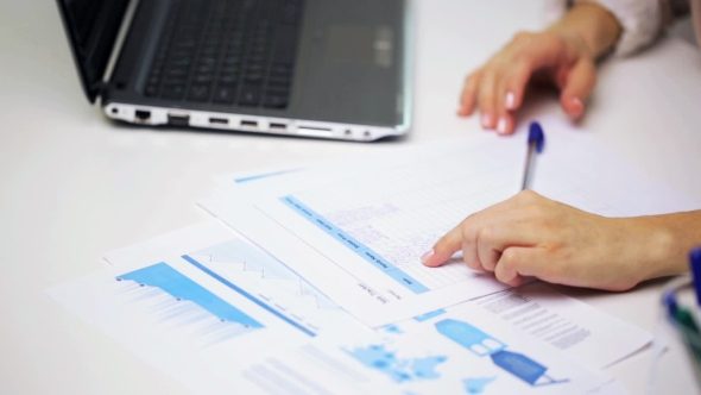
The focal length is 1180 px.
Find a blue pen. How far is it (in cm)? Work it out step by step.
Position in the image: (532, 150)
Edge pixels: (524, 189), (538, 124)
Size in pixels = sqrt((538 - 524)^2 + (189 - 124)^2) = 66 px
Real size ≈ 5.0 cm
Depth = focal length * real size / size in pixels = 1180 * 5.0 / 66 = 89.4 cm
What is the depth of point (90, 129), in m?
0.867
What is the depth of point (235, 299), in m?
0.703
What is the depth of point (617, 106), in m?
0.937
